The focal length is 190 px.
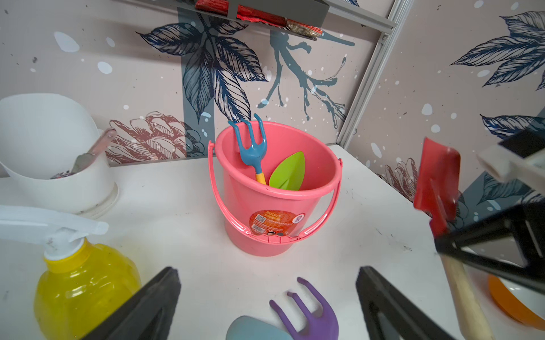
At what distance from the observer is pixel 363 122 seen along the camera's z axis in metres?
0.805

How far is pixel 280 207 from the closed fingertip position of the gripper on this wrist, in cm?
16.6

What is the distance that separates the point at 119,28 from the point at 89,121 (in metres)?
0.202

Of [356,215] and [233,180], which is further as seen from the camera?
[356,215]

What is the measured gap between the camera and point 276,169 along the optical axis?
1.385ft

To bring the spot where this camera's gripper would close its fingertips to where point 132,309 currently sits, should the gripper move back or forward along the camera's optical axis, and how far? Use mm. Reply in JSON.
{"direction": "back", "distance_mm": 29}

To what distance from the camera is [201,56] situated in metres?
0.483

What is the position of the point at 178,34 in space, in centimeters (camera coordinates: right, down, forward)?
(-20.7, -28.4, 43.9)

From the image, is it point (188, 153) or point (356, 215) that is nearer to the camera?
point (356, 215)

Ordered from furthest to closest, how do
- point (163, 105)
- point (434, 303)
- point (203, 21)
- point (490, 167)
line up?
point (163, 105)
point (203, 21)
point (434, 303)
point (490, 167)

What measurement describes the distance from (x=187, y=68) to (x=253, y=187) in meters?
0.398

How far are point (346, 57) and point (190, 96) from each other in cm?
55.7

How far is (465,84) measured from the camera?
0.523 m

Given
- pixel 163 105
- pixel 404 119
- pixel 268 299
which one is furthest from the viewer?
pixel 404 119

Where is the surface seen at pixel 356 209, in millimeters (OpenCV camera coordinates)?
(239, 112, 523)

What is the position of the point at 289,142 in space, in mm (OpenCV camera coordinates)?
(43, -47, 409)

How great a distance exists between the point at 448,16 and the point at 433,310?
69.7 centimetres

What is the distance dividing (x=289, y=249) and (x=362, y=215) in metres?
0.249

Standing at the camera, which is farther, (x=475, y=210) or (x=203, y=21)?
(x=475, y=210)

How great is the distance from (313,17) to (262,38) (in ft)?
0.644

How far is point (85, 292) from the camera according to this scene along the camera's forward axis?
0.186 meters

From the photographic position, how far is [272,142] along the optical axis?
0.408 metres

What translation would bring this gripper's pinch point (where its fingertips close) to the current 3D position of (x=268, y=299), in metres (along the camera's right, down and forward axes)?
(-0.001, 0.150, 0.212)

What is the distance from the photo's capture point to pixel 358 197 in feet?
1.874

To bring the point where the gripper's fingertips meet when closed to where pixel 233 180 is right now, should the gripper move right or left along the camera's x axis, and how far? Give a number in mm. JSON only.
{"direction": "left", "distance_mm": 49}

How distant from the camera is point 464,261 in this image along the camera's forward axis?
19.4 cm

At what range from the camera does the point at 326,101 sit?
2.525ft
